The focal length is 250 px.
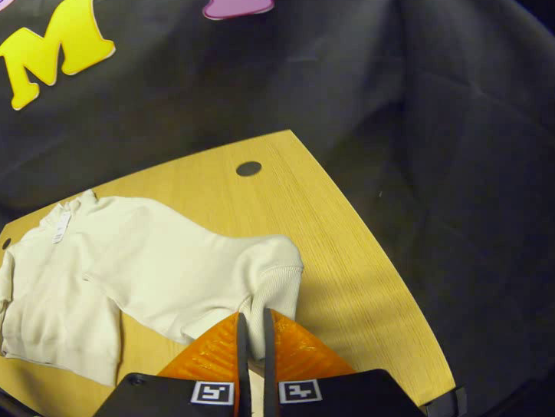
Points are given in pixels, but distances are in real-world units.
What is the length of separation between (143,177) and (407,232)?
767mm

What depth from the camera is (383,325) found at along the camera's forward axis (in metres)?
0.232

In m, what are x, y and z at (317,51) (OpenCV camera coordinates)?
(0.104, -0.412, 0.457)

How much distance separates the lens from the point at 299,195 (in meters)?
0.422

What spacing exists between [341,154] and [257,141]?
0.239 meters

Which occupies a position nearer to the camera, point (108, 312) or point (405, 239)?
point (108, 312)

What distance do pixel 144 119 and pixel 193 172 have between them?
0.657 feet

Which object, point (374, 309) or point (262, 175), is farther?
point (262, 175)

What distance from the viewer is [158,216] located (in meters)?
0.411

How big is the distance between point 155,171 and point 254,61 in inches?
15.42

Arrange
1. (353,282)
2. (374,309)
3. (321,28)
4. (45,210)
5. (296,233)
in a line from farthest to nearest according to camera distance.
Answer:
1. (45,210)
2. (321,28)
3. (296,233)
4. (353,282)
5. (374,309)

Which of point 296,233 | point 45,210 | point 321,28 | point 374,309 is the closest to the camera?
point 374,309

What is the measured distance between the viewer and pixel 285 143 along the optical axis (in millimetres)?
574

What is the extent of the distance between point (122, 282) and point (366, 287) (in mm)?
345

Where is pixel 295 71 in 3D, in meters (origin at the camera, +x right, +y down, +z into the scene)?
(0.050, -0.363, 0.492)

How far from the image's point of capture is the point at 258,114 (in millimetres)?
563

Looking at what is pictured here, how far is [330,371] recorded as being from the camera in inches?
3.01

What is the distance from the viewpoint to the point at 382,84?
1.665 ft

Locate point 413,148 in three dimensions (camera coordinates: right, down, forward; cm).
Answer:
(36.3, -17.7, 56.2)

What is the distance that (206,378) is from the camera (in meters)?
0.070

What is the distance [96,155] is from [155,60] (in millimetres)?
328

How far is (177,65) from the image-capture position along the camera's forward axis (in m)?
0.421

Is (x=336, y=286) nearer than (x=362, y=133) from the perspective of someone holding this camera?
Yes
